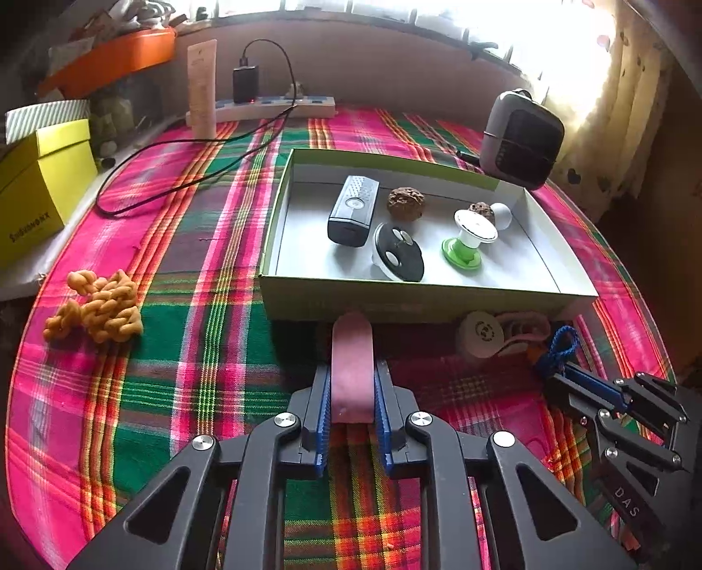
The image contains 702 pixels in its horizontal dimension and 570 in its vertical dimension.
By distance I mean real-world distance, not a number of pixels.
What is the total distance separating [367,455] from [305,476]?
50 mm

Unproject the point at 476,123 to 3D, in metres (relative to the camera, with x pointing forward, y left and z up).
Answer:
(0.532, -0.322, 0.447)

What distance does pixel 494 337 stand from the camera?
0.438 feet

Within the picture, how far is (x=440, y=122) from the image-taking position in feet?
1.542

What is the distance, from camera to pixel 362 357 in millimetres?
111

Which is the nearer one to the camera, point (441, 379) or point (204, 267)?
point (441, 379)

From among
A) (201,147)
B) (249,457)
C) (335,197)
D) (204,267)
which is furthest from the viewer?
(201,147)

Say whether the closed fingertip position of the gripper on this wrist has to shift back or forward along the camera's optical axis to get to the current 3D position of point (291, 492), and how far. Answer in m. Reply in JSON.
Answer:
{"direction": "back", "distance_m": 0.037}

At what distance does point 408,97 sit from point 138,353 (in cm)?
65.2

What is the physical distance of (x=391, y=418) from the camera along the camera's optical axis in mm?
79

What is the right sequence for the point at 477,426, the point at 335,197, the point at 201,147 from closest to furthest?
1. the point at 477,426
2. the point at 335,197
3. the point at 201,147

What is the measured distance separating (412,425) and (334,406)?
0.037m

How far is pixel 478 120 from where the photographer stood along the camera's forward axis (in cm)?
52.4

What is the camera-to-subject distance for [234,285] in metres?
0.152

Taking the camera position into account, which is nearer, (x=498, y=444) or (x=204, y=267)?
(x=498, y=444)

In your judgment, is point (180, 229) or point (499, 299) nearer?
point (499, 299)

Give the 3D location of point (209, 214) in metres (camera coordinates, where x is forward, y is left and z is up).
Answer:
(0.189, 0.114, 0.067)

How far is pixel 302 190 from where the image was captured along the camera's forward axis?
0.217 m

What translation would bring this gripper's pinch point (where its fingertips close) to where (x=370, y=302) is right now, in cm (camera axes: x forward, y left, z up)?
(0.0, -1.0, 3.3)

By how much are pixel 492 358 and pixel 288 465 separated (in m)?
0.132

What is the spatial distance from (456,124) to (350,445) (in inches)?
26.34

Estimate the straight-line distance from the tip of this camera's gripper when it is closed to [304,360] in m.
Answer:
0.023

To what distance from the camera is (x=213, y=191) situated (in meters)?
0.209

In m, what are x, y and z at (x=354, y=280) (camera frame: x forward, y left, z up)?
(0.118, -0.002, 0.007)

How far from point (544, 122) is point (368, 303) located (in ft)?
1.150

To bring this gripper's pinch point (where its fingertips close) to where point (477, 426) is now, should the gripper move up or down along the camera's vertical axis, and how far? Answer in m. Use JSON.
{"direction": "down", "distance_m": 0.033}

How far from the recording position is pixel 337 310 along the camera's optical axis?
13.5 cm
